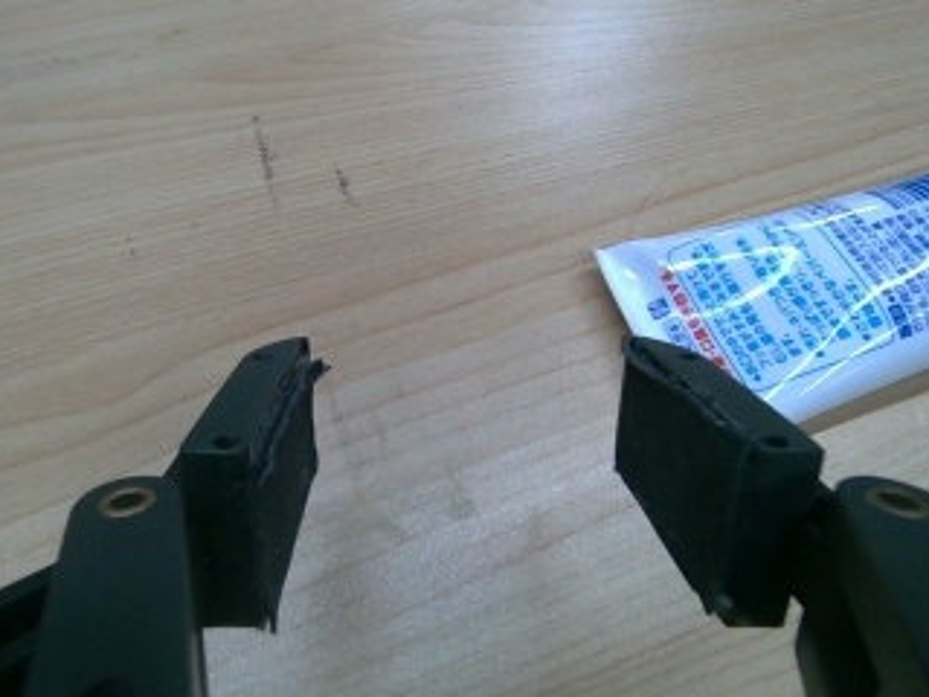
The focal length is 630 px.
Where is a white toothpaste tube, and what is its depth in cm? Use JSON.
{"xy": [828, 294], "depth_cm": 14.2}
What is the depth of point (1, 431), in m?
0.153
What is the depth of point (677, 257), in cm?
15.8
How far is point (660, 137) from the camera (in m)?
0.198
